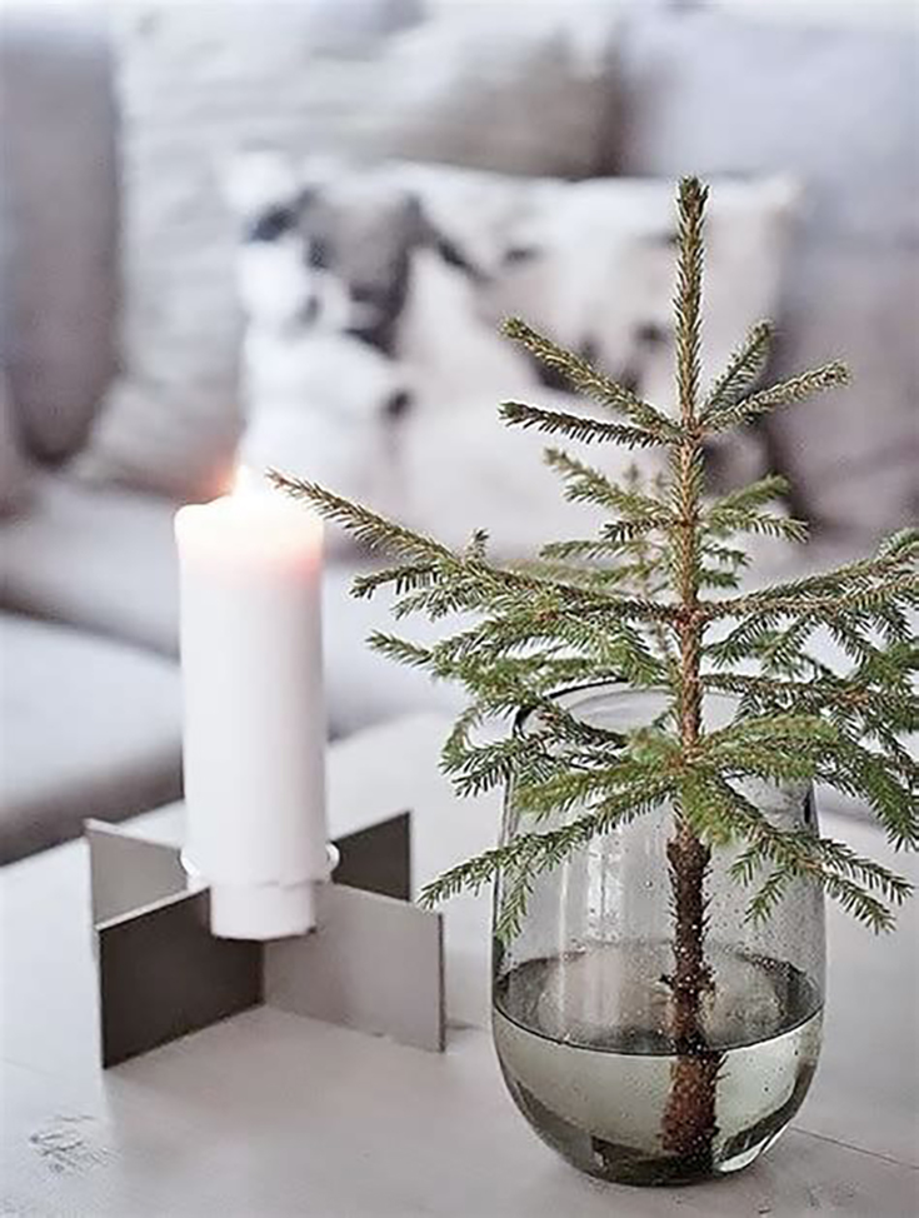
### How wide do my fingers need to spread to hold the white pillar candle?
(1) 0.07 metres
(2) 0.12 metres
1

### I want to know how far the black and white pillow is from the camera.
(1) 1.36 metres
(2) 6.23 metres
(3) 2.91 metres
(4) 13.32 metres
3

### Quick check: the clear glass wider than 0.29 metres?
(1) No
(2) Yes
1

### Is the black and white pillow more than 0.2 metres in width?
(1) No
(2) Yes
2

